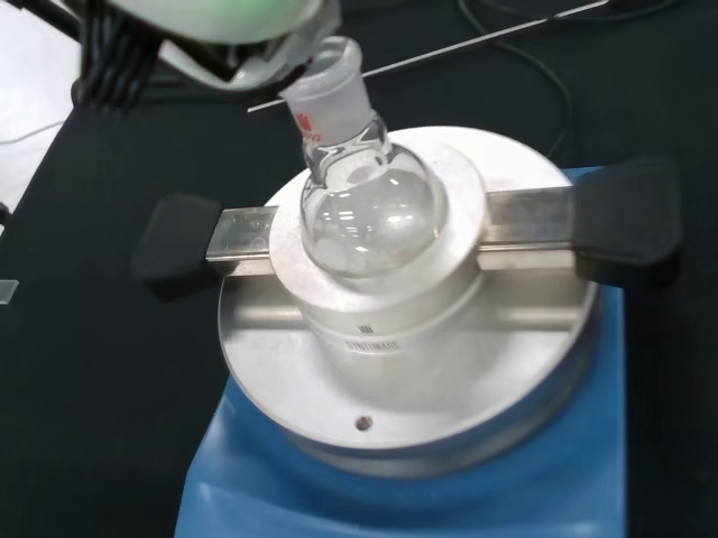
Of the point at 116,457 and the point at 597,56, the one farther from the camera is the point at 597,56.
Of the point at 88,131 and the point at 139,324, the one farther from the camera is the point at 88,131.
From the viewpoint of this photo, the point at 426,55 is 46 cm away.
The camera is separated from the point at 472,72 by 44 cm.
The 3D distance between the point at 245,159 and the point at 88,131 comes to 15 cm.
The estimated depth of the point at 245,159 from the camera is 46 cm.
The point at 597,56 and the point at 426,55 sit about 11 cm from each other.
A string stretched from the point at 139,324 to the point at 116,457 would measure 8 cm.
